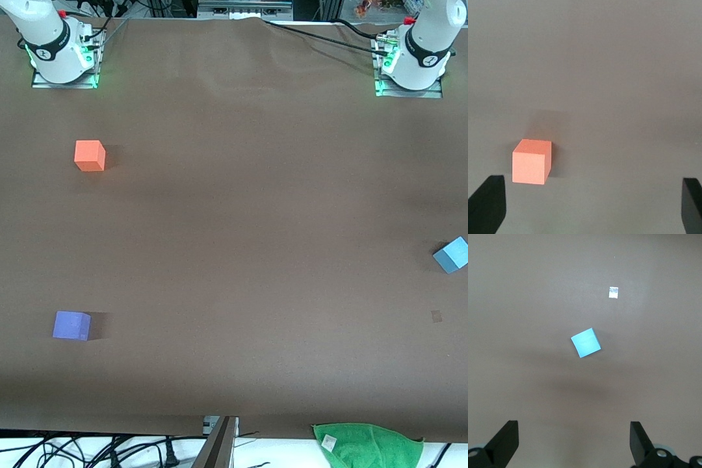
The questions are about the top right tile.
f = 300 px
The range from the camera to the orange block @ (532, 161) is 559 millimetres.
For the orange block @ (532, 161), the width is 74 millimetres.
